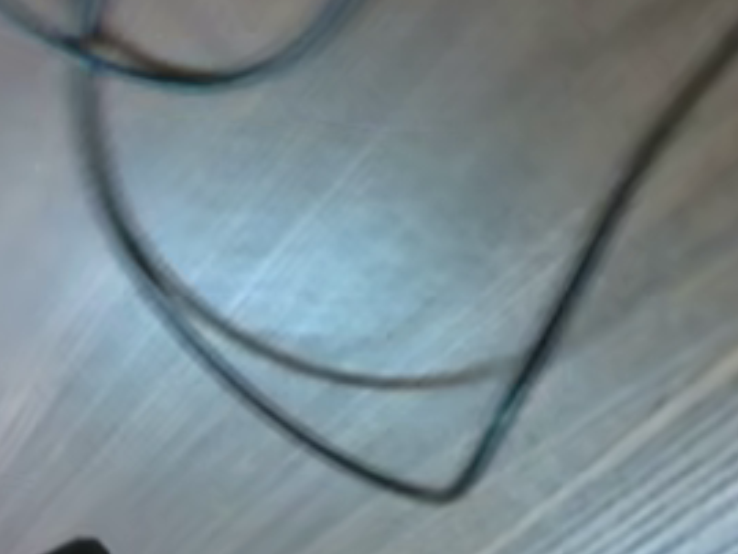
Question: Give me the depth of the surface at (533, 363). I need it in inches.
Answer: Close to 8.3 inches.

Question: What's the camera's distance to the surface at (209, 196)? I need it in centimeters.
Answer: Looks like 23.2 centimeters.

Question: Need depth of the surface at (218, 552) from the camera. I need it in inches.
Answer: Maybe 11.2 inches.

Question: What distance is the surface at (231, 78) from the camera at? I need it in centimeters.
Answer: 21.5 centimeters or so.

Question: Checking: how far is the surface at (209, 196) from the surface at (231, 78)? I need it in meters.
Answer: 0.032 meters or so.

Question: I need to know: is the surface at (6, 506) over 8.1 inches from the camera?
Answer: Yes

